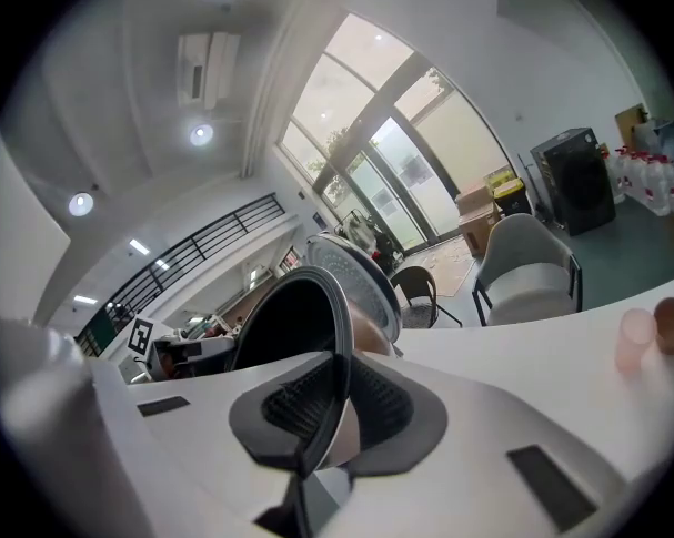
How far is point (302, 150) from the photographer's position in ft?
12.348

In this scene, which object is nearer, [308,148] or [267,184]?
[308,148]

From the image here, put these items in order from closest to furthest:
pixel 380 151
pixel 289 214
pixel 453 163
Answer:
pixel 453 163 < pixel 380 151 < pixel 289 214

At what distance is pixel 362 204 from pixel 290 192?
2221mm

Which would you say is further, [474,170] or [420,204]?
[420,204]

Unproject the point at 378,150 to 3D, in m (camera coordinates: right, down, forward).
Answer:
(0.742, -2.204, 2.698)

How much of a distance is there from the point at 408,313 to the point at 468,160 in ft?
8.170

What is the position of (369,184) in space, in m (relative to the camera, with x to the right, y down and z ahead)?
(0.657, -1.753, 3.249)

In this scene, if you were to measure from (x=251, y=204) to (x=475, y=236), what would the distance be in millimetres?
5320

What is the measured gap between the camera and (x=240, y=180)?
4.589 meters

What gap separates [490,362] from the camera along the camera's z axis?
11.56 inches

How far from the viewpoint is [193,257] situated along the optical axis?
3.547 m

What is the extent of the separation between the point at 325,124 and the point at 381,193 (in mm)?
1935

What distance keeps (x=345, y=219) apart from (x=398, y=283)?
2.572 m

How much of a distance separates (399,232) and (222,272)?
419.5 cm

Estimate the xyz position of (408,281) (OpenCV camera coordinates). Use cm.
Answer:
(60.4, 10.4, 136.4)

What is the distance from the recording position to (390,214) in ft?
11.054

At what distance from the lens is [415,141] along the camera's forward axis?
2199 mm

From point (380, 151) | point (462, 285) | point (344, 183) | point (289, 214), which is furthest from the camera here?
point (289, 214)

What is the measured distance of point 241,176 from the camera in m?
4.610

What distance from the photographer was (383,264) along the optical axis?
3.555 m

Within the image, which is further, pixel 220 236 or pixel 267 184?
pixel 267 184

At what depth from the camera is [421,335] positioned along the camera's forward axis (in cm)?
55.0
